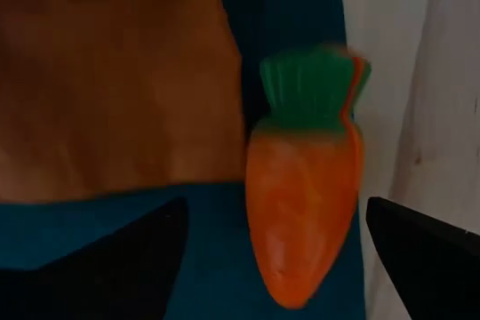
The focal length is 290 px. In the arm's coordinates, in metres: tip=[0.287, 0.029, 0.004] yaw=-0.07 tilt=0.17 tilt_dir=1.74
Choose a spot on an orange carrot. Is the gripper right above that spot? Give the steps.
Orange carrot: at (303, 213)
Where the gripper would land: (280, 213)
Gap right in the picture ≈ 0.007 m
Gap up in the picture ≈ 0.006 m
Picture right, in the arm's axes = (cos(yaw), sin(yaw)) = (cos(-0.07), sin(-0.07)) = (0.998, -0.070)
Picture up, in the arm's axes = (-sin(yaw), cos(yaw)) = (0.070, 0.998)
Move = gap right × picture right + gap up × picture up = 0.007 × (0.998, -0.070) + 0.006 × (0.070, 0.998) = (0.007, 0.005) m
Goal = tip + move = (0.287, 0.029) + (0.007, 0.005) = (0.294, 0.034) m
Length of the move = √(0.007² + 0.005²) = 0.009 m
Lined up (within 0.02 m)? 0.009 < 0.02, so yes
